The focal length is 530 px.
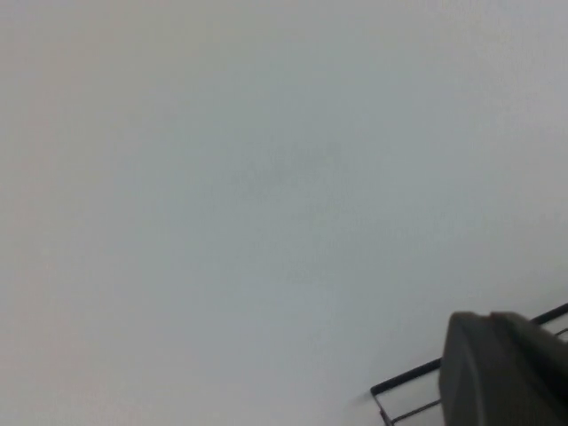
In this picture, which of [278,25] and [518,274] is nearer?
[278,25]

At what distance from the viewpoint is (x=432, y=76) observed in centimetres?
54.3

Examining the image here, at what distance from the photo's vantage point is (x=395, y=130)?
0.554m

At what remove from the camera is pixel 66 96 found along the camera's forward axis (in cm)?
47.7

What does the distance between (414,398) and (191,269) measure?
1.129 feet

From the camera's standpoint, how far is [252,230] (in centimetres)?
55.7

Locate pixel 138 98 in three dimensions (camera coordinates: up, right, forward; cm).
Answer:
(11.1, -12.9, 48.9)

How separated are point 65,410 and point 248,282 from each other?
24.1 centimetres

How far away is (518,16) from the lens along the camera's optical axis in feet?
1.777

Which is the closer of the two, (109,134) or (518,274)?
(109,134)

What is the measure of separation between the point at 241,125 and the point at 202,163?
2.09 inches

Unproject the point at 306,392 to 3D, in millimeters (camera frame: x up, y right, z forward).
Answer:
(-208, 31, 647)

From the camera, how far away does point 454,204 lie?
23.67 inches

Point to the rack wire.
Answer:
[405, 377]

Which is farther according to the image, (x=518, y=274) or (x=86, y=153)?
(x=518, y=274)

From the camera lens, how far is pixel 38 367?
21.98 inches

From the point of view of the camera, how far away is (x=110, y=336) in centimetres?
56.4

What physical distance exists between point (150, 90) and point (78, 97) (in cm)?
6.2
